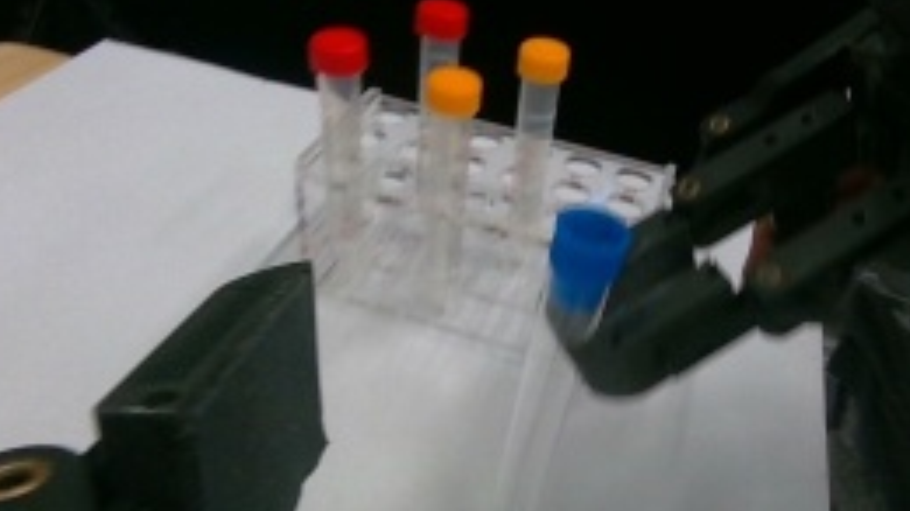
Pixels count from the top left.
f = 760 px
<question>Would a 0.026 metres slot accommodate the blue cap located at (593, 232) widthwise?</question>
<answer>Yes.</answer>
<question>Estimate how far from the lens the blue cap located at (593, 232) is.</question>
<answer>Relative to the camera, the blue cap located at (593, 232) sits at a depth of 0.167 metres.</answer>
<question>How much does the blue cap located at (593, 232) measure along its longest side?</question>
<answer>In real life, the blue cap located at (593, 232) is about 0.022 metres long.</answer>
